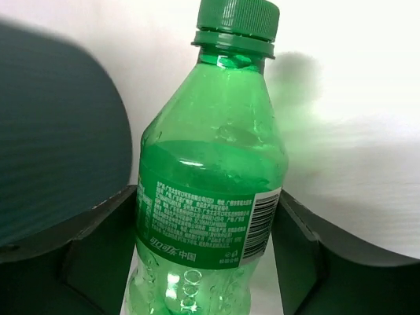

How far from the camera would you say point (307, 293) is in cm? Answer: 8.8
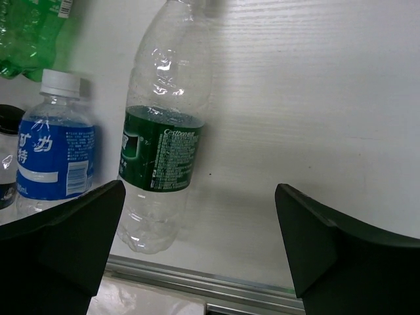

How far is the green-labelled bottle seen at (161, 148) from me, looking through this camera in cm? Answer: 18.8
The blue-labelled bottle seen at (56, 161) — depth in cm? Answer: 22.3
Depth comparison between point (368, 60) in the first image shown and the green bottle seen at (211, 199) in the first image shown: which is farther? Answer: point (368, 60) in the first image shown
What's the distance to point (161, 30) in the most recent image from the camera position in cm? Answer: 18.3
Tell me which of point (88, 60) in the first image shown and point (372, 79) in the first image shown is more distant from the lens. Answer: point (88, 60) in the first image shown
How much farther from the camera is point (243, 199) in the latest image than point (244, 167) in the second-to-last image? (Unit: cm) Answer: 14.8
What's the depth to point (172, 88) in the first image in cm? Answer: 20.2
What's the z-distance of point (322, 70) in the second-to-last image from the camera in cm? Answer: 16.2
